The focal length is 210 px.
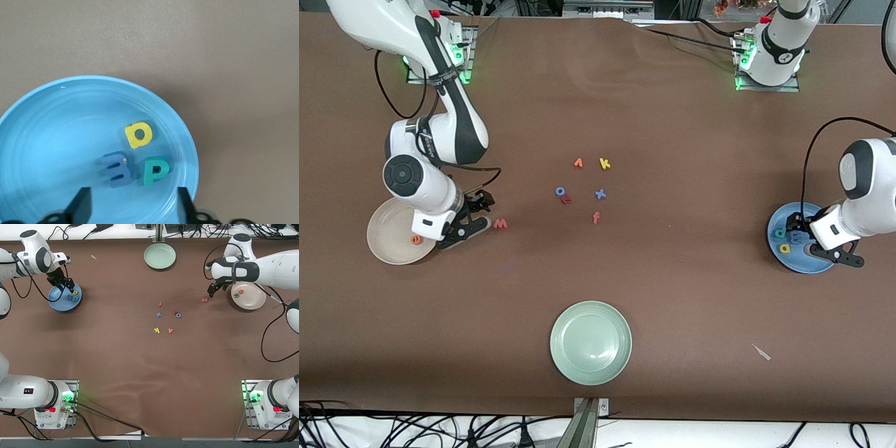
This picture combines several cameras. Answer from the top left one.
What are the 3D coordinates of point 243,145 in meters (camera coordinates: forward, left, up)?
(0.227, -0.104, -0.038)

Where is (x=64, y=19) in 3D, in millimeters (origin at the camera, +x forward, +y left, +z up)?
(181, 75, 81)

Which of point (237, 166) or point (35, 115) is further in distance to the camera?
point (237, 166)

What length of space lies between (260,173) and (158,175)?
0.122 metres

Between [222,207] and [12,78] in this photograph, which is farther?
[222,207]

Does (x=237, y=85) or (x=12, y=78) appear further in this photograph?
(x=237, y=85)

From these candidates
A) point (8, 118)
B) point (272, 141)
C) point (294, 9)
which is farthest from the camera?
point (272, 141)

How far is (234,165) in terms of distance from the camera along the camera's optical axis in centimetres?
23.0

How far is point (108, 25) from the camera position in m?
0.187

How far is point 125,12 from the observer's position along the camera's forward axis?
0.611 ft

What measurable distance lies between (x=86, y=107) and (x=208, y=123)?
0.124m

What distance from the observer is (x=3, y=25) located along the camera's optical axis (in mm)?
176

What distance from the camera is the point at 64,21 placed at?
18.1cm

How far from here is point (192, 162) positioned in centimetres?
19.8

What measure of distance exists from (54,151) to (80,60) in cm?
9.2

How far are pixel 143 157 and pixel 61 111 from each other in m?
0.092

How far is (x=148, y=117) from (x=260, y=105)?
12.2cm

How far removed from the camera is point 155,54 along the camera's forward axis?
197 millimetres

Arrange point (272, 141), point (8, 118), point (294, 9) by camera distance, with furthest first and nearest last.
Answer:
1. point (272, 141)
2. point (294, 9)
3. point (8, 118)

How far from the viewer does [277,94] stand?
22.0 cm

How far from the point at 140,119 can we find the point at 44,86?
8.9 centimetres

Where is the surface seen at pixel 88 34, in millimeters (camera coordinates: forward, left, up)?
(186, 55, 70)

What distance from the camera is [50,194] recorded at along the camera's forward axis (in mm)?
203
